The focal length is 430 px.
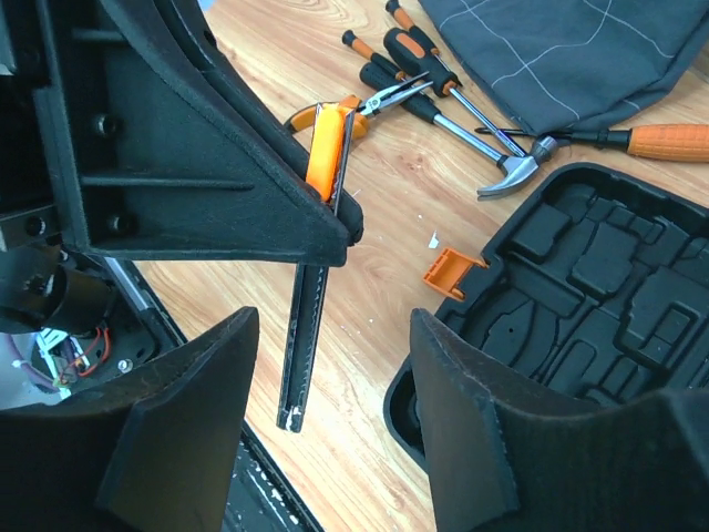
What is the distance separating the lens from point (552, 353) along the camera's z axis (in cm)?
30.5

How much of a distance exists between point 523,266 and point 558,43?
0.200 metres

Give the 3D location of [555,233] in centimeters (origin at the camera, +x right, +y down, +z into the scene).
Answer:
(15.0, -2.2, 31.5)

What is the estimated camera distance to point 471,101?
1.336 ft

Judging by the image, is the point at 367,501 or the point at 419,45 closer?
the point at 367,501

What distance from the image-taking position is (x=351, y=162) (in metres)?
0.427

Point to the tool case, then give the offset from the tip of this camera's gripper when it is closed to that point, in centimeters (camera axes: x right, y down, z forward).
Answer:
(598, 266), offset (17.9, -1.7, 14.9)

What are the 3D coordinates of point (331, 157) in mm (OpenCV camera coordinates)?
(-6, -31, 127)

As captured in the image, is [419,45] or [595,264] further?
[419,45]

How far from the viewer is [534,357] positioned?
12.06 inches

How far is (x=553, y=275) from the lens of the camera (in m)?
0.319

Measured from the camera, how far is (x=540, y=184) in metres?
0.324

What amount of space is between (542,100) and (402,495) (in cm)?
33.2

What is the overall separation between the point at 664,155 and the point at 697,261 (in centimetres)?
8.4

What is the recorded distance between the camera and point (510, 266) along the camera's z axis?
33.5 cm

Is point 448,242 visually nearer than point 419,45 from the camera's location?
Yes

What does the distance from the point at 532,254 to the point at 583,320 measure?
0.193ft

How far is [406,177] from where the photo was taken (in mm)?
402
